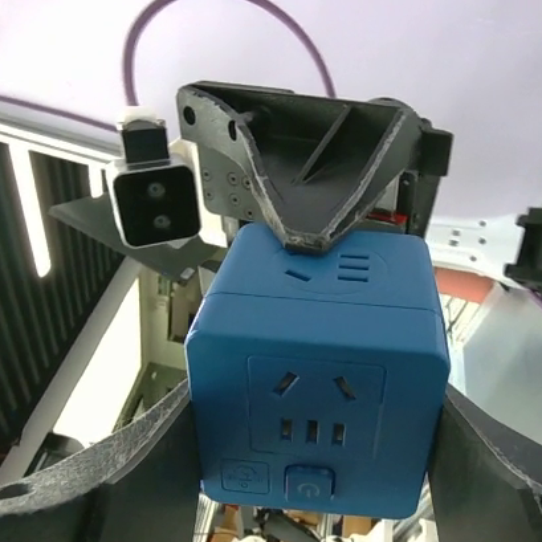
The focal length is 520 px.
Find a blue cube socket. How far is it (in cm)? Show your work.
Position in the image: (318, 359)
Edges: (187, 357), (445, 381)
Size in the image = sqrt((445 - 187)^2 + (381 - 357)^2) = 259 px
Physical size ≈ 5.8 cm
Distance from the camera = focal length * physical size / size in the image = 520 * 5.8 / 259 = 11.6 cm
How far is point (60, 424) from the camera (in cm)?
406.1
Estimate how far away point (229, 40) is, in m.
0.67
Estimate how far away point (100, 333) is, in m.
4.31
